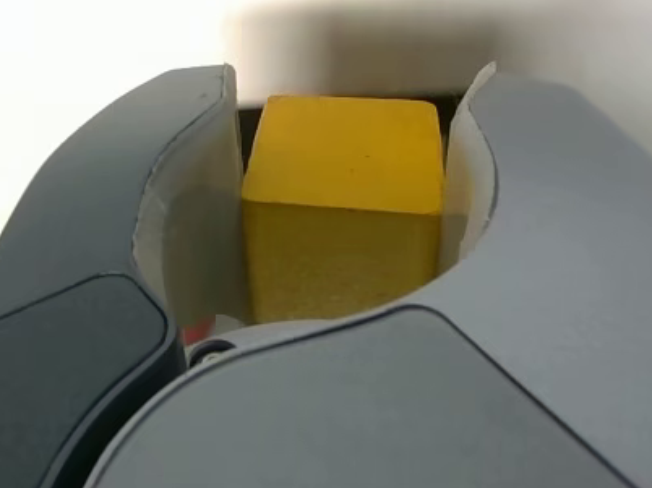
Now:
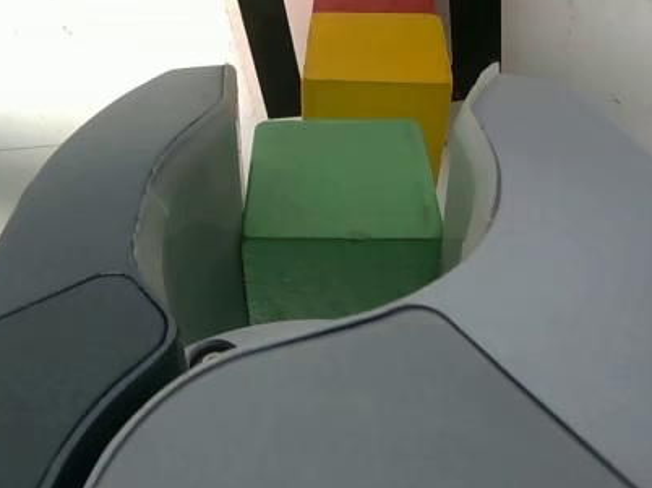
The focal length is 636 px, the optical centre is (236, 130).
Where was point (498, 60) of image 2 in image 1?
hidden
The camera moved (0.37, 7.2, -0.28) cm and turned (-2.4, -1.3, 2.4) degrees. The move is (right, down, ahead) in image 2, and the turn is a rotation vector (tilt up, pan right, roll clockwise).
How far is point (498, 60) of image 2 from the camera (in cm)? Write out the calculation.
Match in image 1: hidden, so can't triangulate
Estimated depth ~ 24.6 cm
